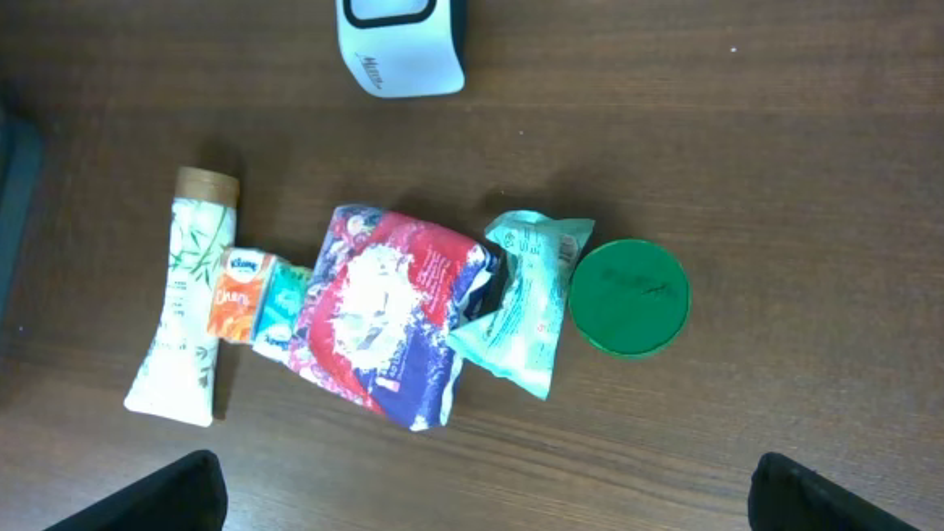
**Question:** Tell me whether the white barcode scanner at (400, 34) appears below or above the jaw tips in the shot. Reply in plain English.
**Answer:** The white barcode scanner at (400, 34) appears above the jaw tips in the shot.

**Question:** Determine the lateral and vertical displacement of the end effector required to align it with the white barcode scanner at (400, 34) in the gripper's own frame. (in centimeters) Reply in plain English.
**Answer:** To line the gripper up with the white barcode scanner at (400, 34) in its own frame, it should move 6.1 centimeters to the left and 8.2 centimeters up.

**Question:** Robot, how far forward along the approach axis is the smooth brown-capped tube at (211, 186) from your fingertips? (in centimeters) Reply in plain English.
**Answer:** Only counting the approach direction, the smooth brown-capped tube at (211, 186) is forward of the fingertip plane by 35.2 centimeters.

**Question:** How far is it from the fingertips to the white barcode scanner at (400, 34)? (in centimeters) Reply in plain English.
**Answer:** From the fingertips, the distance to the white barcode scanner at (400, 34) comes to 36.5 centimeters.

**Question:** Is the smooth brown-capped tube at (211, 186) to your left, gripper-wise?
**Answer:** Yes.

